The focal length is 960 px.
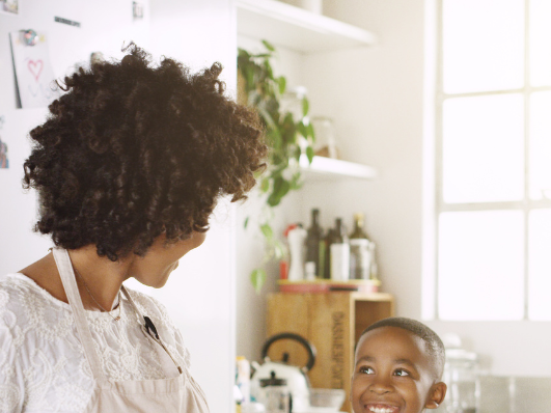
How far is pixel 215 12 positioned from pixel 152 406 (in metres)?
1.77

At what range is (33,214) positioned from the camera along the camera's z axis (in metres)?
2.17

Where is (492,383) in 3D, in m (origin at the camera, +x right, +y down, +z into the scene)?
(0.80, 0.65, 3.46)

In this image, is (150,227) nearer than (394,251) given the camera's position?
Yes

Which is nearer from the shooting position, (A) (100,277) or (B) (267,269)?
(A) (100,277)

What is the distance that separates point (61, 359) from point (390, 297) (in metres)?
2.63

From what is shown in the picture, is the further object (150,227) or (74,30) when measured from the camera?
(74,30)

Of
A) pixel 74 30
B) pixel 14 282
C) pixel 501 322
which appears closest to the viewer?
pixel 14 282

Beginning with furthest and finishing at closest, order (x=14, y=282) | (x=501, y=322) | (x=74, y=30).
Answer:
(x=501, y=322)
(x=74, y=30)
(x=14, y=282)

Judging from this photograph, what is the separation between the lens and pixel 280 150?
335 centimetres

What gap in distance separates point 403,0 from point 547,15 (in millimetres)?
565

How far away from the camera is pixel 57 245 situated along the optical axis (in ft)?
4.02

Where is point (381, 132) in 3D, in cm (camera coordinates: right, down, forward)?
(42, -29, 379)

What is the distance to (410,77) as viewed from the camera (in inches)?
147

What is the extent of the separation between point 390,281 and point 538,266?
57 cm

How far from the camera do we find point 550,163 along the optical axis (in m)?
3.57

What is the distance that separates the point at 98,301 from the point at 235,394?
1546 mm

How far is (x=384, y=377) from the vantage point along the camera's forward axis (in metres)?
1.55

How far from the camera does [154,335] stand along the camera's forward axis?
1.34 metres

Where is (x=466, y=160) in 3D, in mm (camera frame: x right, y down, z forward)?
(751, -183, 3744)

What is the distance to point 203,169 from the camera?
1.23m

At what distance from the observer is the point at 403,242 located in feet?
12.2

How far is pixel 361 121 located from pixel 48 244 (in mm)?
1911
